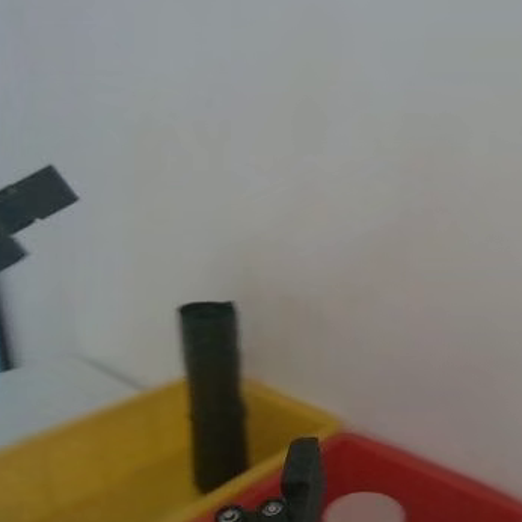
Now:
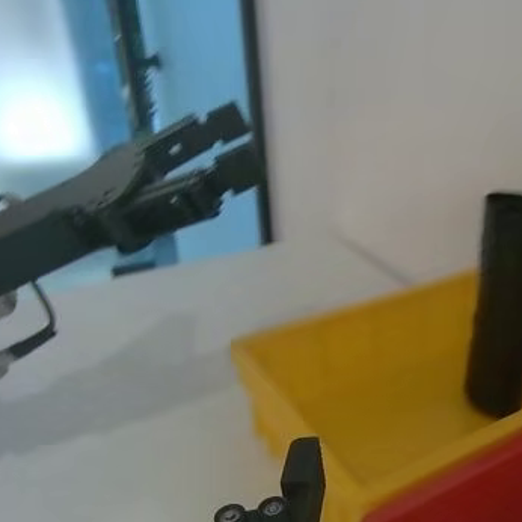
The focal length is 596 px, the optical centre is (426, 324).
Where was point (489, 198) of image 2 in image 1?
[181, 310]
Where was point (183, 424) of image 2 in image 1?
out of view
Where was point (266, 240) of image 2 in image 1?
[3, 367]
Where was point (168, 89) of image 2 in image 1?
out of view
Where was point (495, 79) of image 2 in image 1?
[192, 207]
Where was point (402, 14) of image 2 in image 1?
[108, 152]
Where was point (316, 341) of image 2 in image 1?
[32, 461]
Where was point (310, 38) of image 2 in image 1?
[25, 170]
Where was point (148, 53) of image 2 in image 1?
out of view
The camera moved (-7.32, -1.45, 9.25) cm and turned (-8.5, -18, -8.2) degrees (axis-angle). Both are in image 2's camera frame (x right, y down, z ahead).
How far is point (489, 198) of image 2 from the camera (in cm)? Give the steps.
Match in image 1: (181, 310)
Lens distortion: small
With the camera's turn undone = (181, 310) rotated by (8.5, 18, 8.2) degrees = (388, 204)
Shift in x = 388 - 489 = -101 px
Pixels from centre = 388 - 426 = -38 px
Depth = (focal length * move right - pixels from centre * move ahead) / shift = (596 * (-7.32) - (-38) * 9.25) / (-101) = (-4362.72 - (-351.5)) / (-101) = -4011.22 / (-101) = 39.7 cm
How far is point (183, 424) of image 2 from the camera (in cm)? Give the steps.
Match in image 1: out of view, so can't triangulate
Estimated depth ~ 43.5 cm
